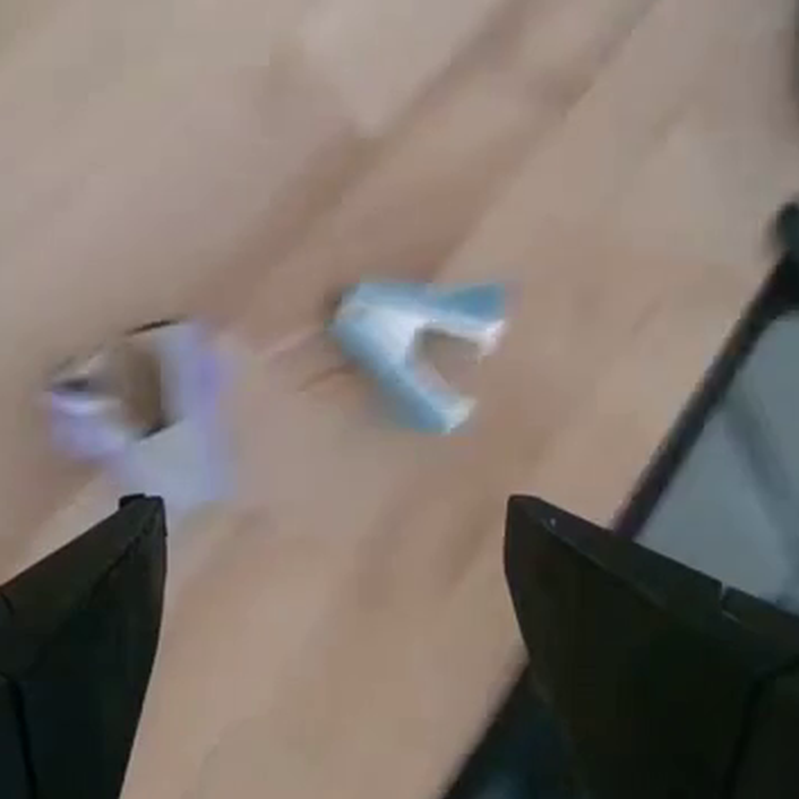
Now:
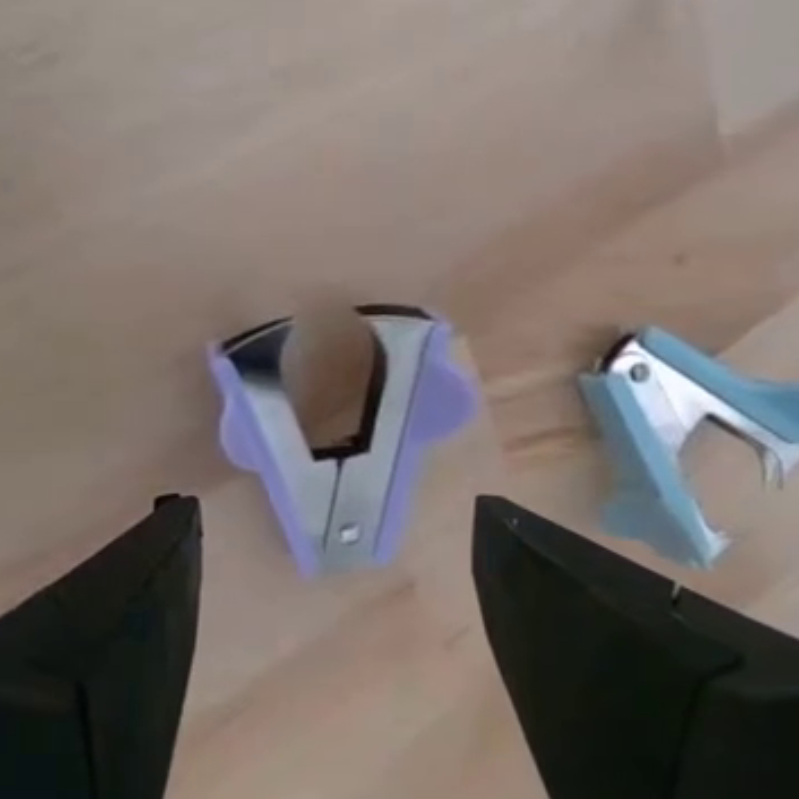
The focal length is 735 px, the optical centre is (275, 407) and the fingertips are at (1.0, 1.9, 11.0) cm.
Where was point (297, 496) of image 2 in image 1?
[145, 465]
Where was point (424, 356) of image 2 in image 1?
[200, 347]
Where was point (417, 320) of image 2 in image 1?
[177, 326]
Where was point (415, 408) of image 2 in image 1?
[208, 383]
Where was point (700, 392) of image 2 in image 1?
[406, 315]
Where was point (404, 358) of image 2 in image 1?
[178, 351]
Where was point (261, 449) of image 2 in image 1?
[105, 440]
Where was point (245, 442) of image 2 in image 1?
[91, 438]
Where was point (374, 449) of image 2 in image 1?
[185, 420]
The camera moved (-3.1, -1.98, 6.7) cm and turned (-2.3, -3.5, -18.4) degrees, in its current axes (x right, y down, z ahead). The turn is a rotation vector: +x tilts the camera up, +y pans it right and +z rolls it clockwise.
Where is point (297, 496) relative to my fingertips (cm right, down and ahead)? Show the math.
In image 1: (145, 465)
Lens distortion: small
With the camera's turn undone = (145, 465) rotated by (2.3, 3.5, 18.4) degrees = (183, 399)
Parallax in x = 183 - 297 = -114 px
Pixels from centre = 183 - 275 = -92 px
Depth = (focal length * move right - pixels from centre * move ahead) / parallax = (735 * (-3.1) - (-92) * 6.7) / (-114) = (-2278.5 - (-616.4)) / (-114) = -1662.1 / (-114) = 14.6 cm
Right of the camera = (x - centre x) * depth / focal length = (297 - 275) * 14.6 / 735 = 0.4 cm
Down from the camera = (y - centre y) * depth / focal length = (496 - 407) * 14.6 / 735 = 1.8 cm
Offset = (right, down, depth) - fingertips = (0.4, 1.8, 14.6) - (1.0, 1.9, 11.0) = (-0.6, -0.1, 3.6) cm
Between the fingers? no
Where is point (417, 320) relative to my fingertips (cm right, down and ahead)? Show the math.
In image 1: (177, 326)
Lens distortion: small
With the camera's turn undone = (177, 326) rotated by (2.3, 3.5, 18.4) degrees = (256, 277)
Parallax in x = 256 - 417 = -161 px
Pixels from centre = 256 - 275 = -19 px
Depth = (focal length * move right - pixels from centre * move ahead) / parallax = (735 * (-3.1) - (-19) * 6.7) / (-161) = (-2278.5 - (-127.3)) / (-161) = -2151.2 / (-161) = 13.4 cm
Right of the camera = (x - centre x) * depth / focal length = (417 - 275) * 13.4 / 735 = 2.6 cm
Down from the camera = (y - centre y) * depth / focal length = (320 - 407) * 13.4 / 735 = -1.6 cm
Offset = (right, down, depth) - fingertips = (2.6, -1.6, 13.4) - (1.0, 1.9, 11.0) = (1.6, -3.5, 2.4) cm
Between the fingers? no
